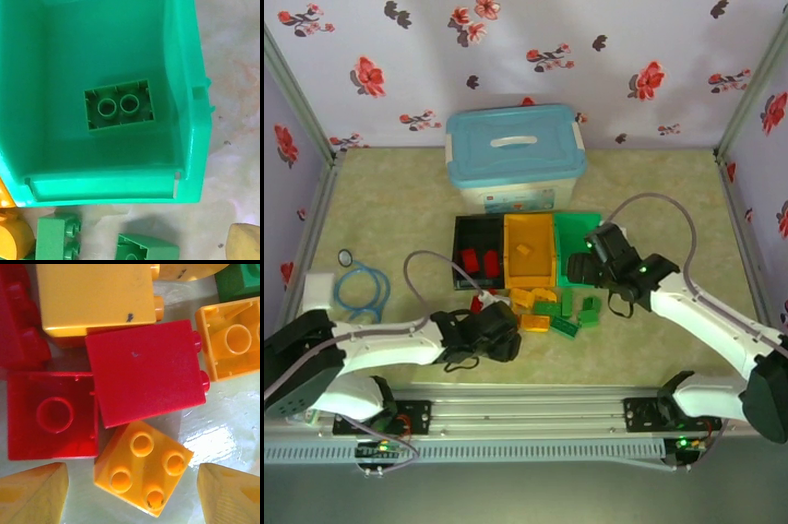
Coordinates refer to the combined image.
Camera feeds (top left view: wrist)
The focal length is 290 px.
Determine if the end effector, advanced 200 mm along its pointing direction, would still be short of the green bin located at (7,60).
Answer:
no
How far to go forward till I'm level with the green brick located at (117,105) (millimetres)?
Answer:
129 mm
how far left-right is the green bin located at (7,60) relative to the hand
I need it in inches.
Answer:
left 2.3 in
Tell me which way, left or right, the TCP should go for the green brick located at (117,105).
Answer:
right
